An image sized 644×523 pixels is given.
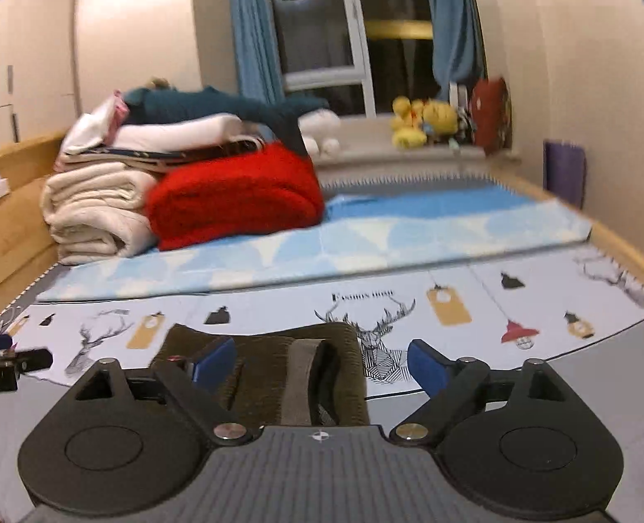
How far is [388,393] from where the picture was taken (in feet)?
1.260

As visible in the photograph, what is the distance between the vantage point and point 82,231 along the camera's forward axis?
914 mm

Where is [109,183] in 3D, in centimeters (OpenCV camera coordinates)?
(-76.1, -28.4, 89.4)

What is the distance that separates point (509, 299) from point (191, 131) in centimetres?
100.3

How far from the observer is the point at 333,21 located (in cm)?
169.7

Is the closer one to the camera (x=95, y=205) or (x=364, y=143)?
(x=95, y=205)

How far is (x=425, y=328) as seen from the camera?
1.601 feet

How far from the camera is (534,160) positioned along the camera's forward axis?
114.7cm

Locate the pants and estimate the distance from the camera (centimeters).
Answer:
(275, 363), 36.8 centimeters

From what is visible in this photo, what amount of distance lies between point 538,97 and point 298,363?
1560mm

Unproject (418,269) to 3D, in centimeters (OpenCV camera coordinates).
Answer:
(21.3, 1.6, 66.1)

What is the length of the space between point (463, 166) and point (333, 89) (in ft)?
3.802

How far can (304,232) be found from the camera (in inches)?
34.89

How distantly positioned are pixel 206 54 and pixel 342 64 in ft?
3.357

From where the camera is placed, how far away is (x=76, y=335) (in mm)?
570

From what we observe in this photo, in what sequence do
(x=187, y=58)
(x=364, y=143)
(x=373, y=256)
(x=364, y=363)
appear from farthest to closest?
(x=364, y=143), (x=187, y=58), (x=373, y=256), (x=364, y=363)

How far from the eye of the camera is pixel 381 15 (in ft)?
5.423

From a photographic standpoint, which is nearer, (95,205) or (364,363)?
(364,363)
